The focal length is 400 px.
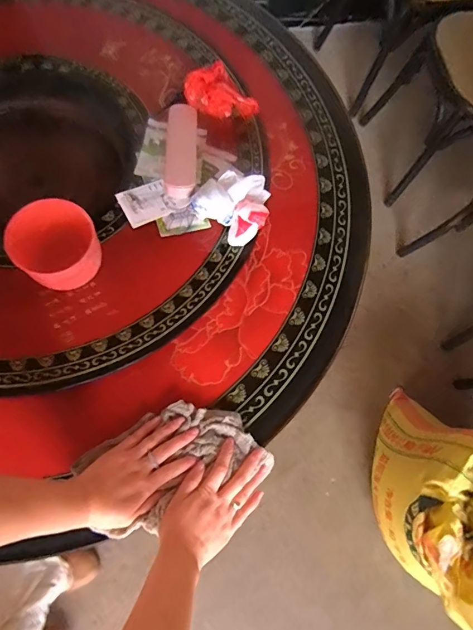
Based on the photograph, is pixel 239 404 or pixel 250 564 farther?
pixel 250 564

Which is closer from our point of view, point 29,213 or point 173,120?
point 29,213

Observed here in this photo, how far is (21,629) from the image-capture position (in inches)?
34.58

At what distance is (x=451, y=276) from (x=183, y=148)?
1123 millimetres

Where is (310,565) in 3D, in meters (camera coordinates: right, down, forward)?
(0.201, 0.682, 1.086)

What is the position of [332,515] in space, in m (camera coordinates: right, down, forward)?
(0.270, 0.562, 1.118)

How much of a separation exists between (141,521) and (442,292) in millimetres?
1280

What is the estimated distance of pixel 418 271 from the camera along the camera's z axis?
1.436 meters

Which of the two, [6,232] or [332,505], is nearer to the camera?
[6,232]

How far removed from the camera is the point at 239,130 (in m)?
0.688

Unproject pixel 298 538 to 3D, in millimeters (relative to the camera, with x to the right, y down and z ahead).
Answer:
(171, 616, 1100)

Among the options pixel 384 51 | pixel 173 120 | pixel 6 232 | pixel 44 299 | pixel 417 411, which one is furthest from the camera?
pixel 384 51

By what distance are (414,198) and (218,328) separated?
1180 millimetres

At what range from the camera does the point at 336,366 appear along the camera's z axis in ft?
3.946

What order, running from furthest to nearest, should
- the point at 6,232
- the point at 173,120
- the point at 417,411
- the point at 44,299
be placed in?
the point at 417,411 > the point at 173,120 > the point at 44,299 > the point at 6,232

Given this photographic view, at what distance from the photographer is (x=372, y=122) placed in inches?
59.23

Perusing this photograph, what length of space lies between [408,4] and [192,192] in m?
1.184

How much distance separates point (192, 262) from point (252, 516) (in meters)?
0.822

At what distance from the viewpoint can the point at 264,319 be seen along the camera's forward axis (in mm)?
635

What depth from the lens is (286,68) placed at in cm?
78.8

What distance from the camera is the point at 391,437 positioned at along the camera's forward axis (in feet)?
3.781

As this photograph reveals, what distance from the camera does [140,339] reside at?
1.838 feet

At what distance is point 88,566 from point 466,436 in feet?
3.283
